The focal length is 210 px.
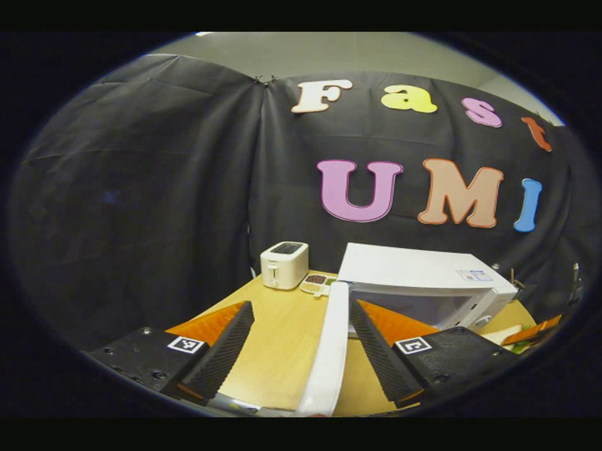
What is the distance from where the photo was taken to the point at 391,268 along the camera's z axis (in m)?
0.368

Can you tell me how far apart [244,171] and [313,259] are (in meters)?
0.513

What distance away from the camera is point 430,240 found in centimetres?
61.8

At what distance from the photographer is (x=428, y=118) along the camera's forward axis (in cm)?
54.1

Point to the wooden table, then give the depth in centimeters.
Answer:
[278, 338], 41.2 centimeters

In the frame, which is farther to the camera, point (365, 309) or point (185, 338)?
point (365, 309)

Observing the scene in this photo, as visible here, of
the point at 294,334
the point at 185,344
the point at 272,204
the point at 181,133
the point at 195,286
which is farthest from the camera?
the point at 272,204

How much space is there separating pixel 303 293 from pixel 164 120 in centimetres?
81.1

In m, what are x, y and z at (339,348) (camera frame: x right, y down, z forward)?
(0.039, 0.142, 0.167)

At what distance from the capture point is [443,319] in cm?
34.5

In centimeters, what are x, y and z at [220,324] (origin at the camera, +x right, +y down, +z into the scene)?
(-4.8, 6.7, 10.0)

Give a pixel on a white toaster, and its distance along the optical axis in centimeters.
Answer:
(284, 264), 62.5 centimeters

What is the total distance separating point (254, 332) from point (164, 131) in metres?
0.727

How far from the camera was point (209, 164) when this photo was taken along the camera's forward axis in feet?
2.151

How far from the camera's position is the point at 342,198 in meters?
0.729

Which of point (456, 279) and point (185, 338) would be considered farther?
point (456, 279)

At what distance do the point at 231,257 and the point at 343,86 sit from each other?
960mm

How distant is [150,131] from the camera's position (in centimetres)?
43.1

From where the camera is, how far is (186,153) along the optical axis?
569 millimetres
